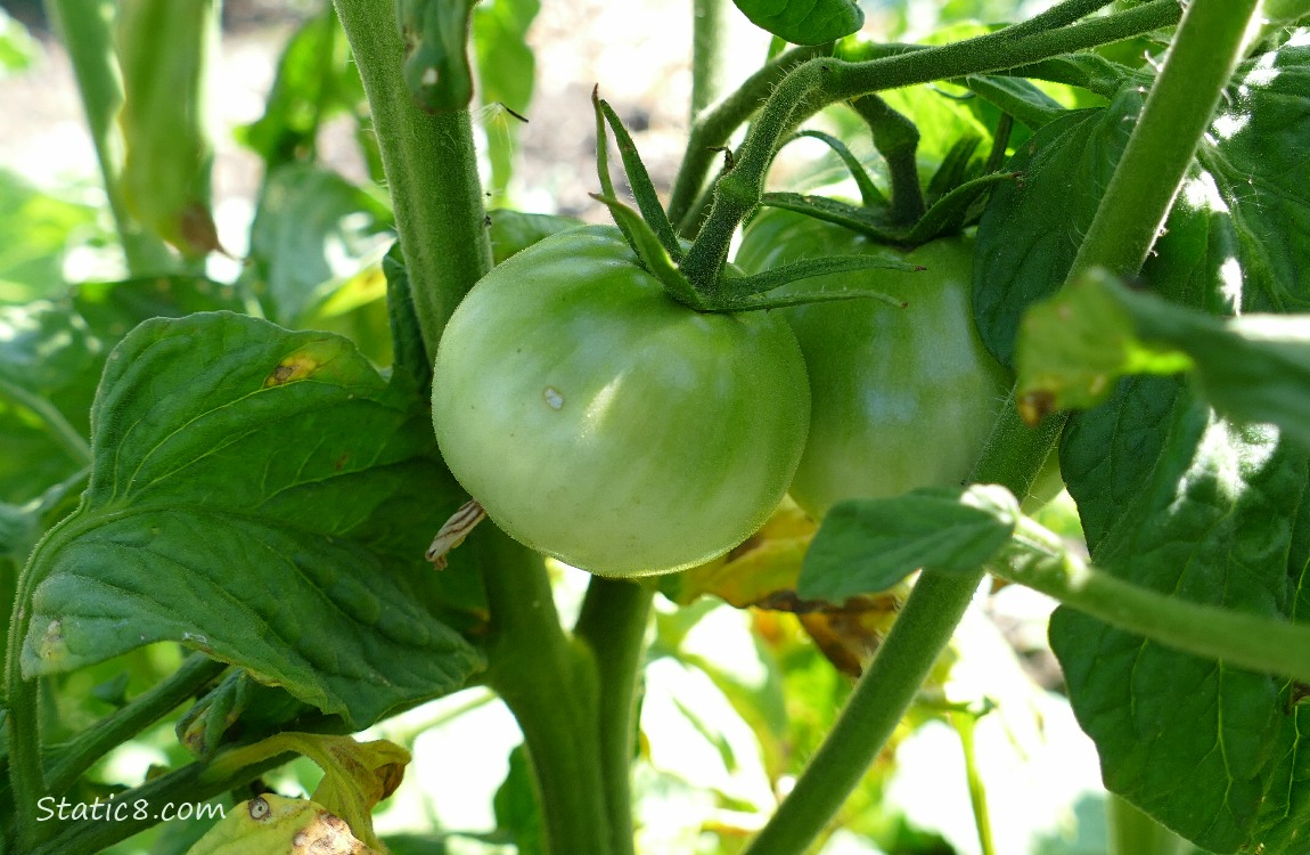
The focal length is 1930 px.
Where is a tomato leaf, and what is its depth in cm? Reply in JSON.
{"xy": [256, 521], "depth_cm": 35.1}
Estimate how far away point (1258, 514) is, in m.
0.30
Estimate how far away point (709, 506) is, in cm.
31.8
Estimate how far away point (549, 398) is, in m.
0.31
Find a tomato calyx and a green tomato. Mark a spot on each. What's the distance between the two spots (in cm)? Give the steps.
Tomato calyx: at (670, 250), depth ≈ 33.1 cm
Green tomato: at (616, 410), depth ≈ 30.9 cm
Gap in the image plane ≈ 2.9 cm
Depth gap = 33.1 − 30.9 = 2.2 cm
Total distance = √(gap in the image plane² + depth gap²) = √(2.9² + 2.2²) = 3.6 cm
